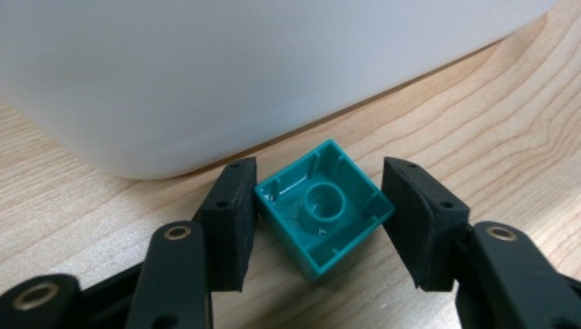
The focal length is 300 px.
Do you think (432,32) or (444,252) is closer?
(444,252)

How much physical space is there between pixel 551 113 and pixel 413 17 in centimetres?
10.8

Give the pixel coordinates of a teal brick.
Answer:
(322,211)

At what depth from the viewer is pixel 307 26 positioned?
73 mm

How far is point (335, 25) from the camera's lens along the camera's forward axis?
7.7 centimetres

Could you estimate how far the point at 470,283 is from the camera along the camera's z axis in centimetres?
6.6

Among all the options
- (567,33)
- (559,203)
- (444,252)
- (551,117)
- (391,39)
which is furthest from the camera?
(567,33)

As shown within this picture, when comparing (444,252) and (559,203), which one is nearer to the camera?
(444,252)

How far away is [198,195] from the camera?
0.367 feet

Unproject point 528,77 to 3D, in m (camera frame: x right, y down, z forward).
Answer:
(0.127, -0.046, 0.157)

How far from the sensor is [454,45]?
0.127 m

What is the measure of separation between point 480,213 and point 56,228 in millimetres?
158

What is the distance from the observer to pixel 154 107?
2.80 inches

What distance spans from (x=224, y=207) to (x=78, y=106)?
3.9 centimetres

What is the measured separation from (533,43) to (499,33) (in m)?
0.048

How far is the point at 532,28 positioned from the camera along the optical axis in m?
0.177

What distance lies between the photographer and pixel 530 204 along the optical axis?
0.396 ft

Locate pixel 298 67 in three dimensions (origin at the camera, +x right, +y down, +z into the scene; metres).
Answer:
(0.002, -0.028, 0.085)
